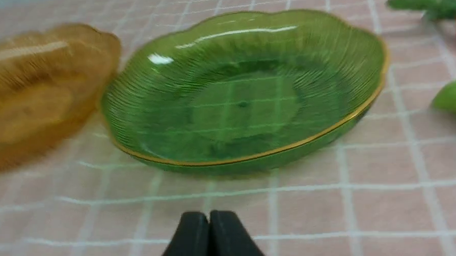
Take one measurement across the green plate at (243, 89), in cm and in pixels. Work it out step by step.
Physical size ~ 22.6 cm
Opposite edges: (102, 112), (386, 71)
Size in the image = sqrt((386 - 102)**2 + (112 - 71)**2) = 287 px
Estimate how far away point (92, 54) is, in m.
0.541
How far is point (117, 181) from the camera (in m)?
0.372
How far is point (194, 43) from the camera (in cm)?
49.0
